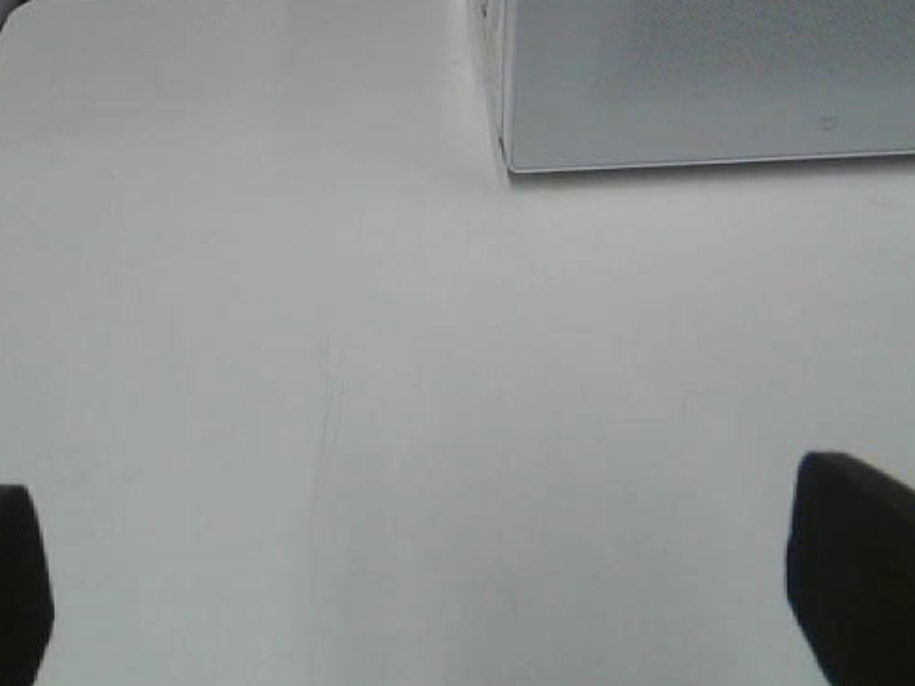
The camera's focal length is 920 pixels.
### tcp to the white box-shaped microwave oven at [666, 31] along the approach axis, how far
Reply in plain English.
Measured along the approach axis, the fingertips are short of the white box-shaped microwave oven at [666, 31] by 14.9 inches.

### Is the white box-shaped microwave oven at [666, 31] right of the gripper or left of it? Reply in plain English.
For alignment with the white box-shaped microwave oven at [666, 31], the direction of travel is right.

